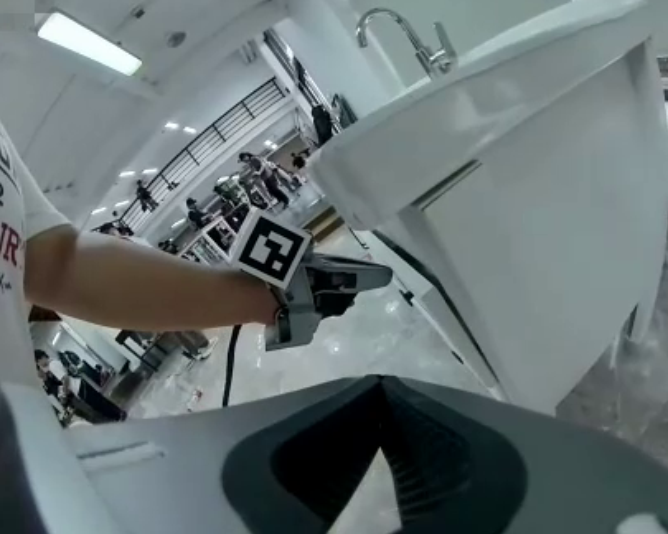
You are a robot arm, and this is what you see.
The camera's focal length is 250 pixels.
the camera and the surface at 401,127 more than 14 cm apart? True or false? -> false
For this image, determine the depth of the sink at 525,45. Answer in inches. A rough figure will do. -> roughly 4 in
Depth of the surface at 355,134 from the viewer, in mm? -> roughly 108 mm
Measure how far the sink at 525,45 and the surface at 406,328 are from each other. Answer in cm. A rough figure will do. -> roughly 116 cm
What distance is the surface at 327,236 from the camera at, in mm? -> roughly 3076 mm
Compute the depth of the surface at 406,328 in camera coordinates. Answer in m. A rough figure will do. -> roughly 1.14 m
